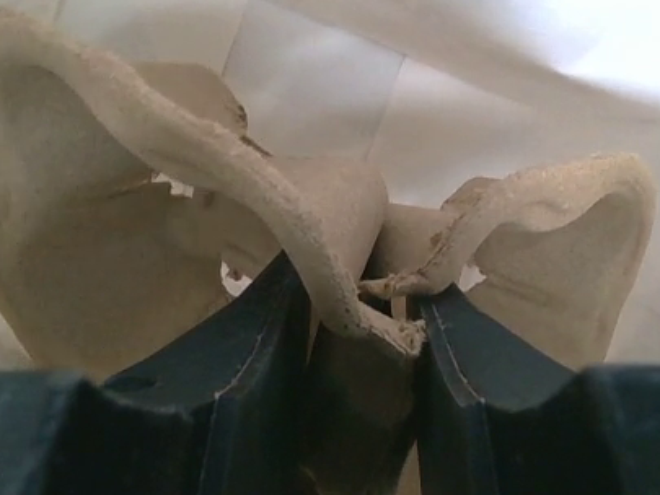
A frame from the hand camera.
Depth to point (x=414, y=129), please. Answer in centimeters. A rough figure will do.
About 28 centimeters from the camera.
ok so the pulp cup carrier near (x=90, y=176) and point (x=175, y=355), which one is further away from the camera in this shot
My answer is the pulp cup carrier near (x=90, y=176).
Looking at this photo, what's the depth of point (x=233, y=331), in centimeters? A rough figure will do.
I'd estimate 10 centimeters.
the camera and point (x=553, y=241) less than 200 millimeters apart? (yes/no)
yes
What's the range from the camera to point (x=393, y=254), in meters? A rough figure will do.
About 0.14 meters from the camera.
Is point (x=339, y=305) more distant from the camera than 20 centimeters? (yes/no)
no
